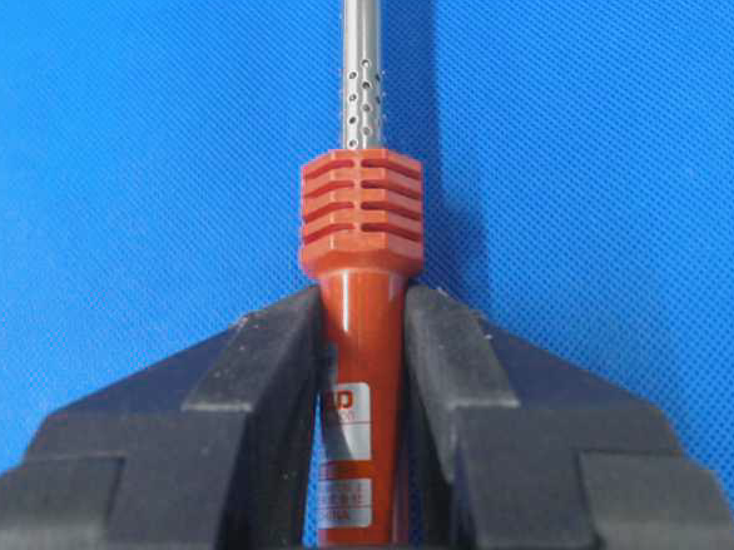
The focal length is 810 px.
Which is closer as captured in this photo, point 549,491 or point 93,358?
point 549,491

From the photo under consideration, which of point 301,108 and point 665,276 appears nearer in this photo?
point 665,276

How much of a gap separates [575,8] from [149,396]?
11.4cm

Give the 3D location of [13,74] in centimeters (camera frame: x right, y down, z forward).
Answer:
(-8.1, -4.6, 18.7)

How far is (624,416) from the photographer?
0.268 ft

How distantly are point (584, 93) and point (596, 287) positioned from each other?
37mm

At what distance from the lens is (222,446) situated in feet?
0.254

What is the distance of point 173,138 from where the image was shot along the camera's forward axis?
0.171 m

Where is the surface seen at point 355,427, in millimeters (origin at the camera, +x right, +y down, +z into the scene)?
(-2, 26, 139)

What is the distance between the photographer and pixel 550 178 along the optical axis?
0.490 ft

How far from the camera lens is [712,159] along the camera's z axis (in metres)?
0.143

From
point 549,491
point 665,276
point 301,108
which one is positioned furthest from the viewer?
point 301,108

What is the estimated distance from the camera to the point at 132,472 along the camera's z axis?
0.074 meters

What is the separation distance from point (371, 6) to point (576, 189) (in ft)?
0.180

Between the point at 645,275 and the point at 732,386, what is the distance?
0.023 m

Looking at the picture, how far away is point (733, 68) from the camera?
14.7 centimetres

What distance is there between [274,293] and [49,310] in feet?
0.160

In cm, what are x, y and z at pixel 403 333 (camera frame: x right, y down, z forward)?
(0.7, 1.1, 14.7)

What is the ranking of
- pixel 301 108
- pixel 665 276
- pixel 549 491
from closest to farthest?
pixel 549 491, pixel 665 276, pixel 301 108

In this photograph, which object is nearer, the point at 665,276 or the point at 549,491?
the point at 549,491

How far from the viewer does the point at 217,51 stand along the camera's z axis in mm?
175

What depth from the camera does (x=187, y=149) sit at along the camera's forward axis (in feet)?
0.557

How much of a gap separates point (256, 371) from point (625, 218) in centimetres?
7.8
